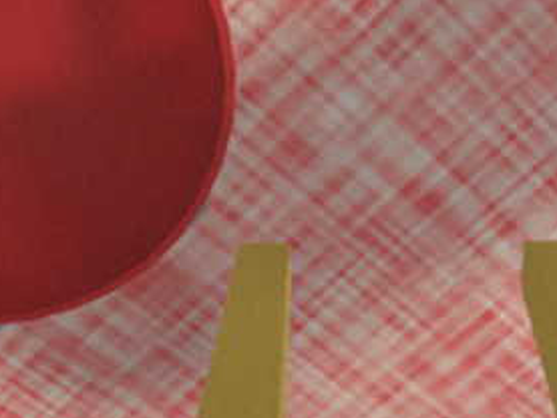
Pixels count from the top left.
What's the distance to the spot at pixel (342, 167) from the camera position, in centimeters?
36.8 centimeters
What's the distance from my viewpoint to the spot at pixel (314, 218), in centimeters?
37.8 centimeters
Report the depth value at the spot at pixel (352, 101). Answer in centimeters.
35.6 centimeters
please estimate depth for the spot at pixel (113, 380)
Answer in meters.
0.411 meters
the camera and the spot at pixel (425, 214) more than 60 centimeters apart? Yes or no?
no
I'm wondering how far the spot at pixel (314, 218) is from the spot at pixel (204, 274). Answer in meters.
0.049 meters
